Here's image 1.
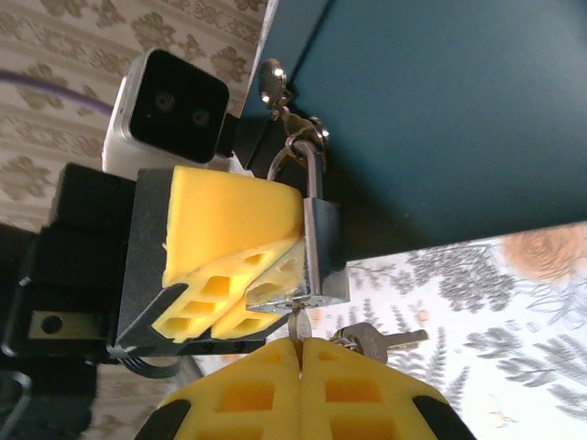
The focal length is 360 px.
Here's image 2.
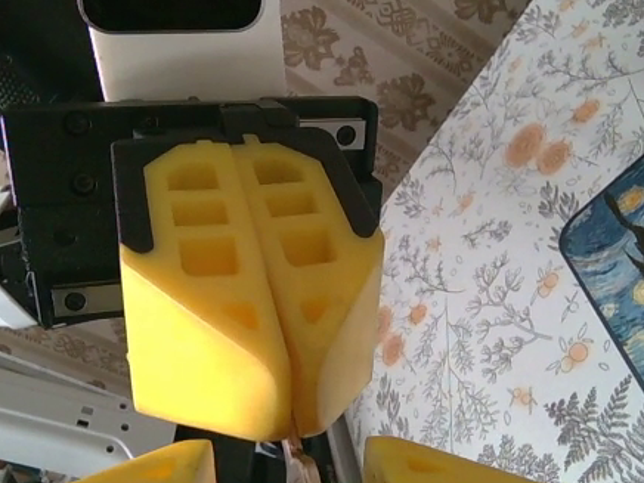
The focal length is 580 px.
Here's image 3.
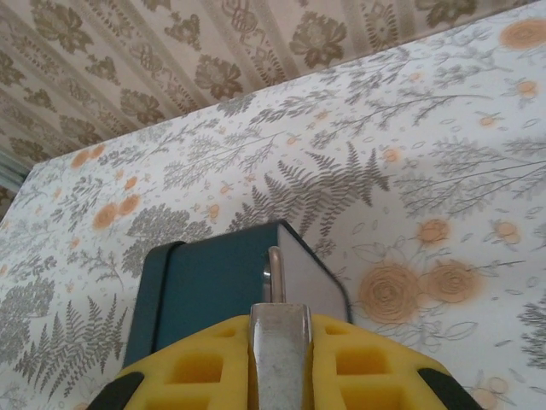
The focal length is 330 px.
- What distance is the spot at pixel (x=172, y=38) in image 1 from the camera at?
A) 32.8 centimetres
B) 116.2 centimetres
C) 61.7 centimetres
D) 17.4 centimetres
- C)
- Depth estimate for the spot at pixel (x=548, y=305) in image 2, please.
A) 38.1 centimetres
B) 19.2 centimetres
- A)
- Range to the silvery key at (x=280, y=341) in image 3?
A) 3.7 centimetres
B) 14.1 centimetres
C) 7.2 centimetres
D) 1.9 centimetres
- C)
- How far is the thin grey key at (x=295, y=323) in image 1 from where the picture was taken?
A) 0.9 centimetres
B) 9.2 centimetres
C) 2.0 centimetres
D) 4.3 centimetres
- B)
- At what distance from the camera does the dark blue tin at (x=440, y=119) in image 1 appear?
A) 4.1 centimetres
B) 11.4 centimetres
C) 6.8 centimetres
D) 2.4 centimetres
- C)
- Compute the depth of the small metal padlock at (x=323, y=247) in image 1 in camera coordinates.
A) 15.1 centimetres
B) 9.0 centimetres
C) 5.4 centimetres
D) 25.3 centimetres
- B)
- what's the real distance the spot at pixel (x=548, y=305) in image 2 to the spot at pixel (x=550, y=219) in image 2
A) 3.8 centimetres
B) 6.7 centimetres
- B)
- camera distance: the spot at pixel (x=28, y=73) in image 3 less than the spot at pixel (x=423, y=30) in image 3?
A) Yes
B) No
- B)
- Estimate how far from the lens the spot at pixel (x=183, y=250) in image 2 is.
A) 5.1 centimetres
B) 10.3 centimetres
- B)
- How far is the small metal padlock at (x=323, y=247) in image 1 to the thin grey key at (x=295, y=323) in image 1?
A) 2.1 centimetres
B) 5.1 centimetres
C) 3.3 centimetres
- A)
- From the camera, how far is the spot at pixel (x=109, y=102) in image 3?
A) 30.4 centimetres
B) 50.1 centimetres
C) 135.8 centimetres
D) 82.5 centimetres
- B)
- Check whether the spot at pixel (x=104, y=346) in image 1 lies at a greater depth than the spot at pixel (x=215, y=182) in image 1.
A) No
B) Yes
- B)
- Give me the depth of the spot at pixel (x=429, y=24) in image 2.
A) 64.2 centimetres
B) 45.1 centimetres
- A)
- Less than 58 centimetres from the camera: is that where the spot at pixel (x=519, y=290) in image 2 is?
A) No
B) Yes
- B)
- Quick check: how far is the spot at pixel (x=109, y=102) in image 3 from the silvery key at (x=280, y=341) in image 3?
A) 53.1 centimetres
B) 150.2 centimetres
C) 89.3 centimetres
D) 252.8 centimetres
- A)
